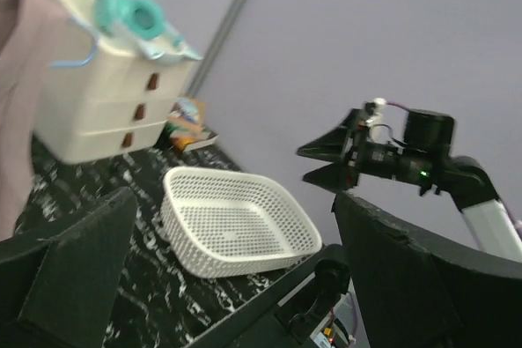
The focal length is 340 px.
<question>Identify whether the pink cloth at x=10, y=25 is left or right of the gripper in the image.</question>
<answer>Left</answer>
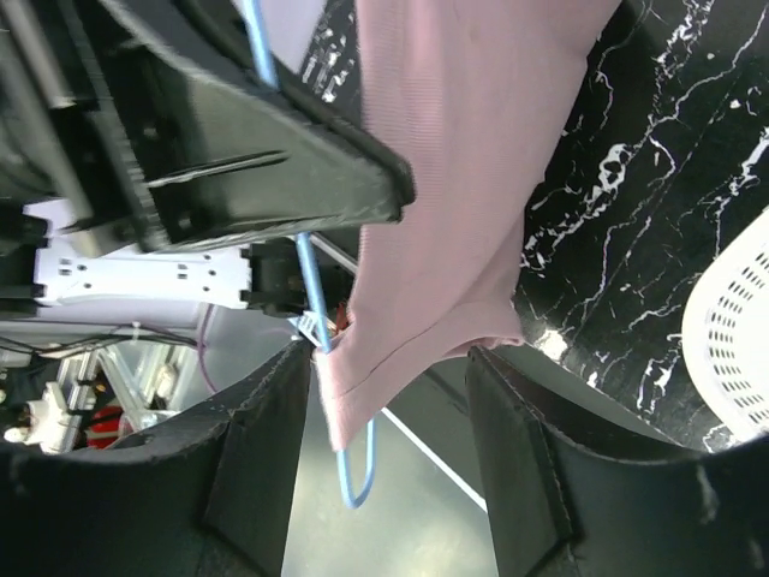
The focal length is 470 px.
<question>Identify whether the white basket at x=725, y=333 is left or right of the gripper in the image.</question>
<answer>Right</answer>
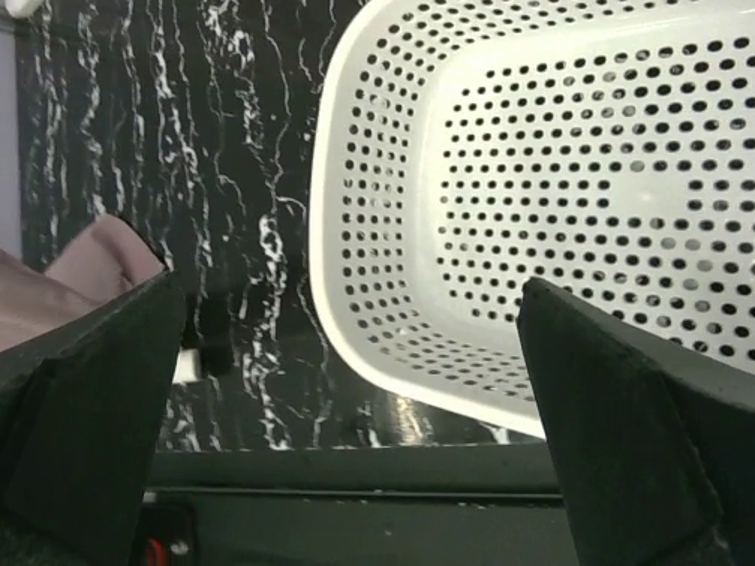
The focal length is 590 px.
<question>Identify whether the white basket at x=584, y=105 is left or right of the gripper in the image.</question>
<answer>Right</answer>
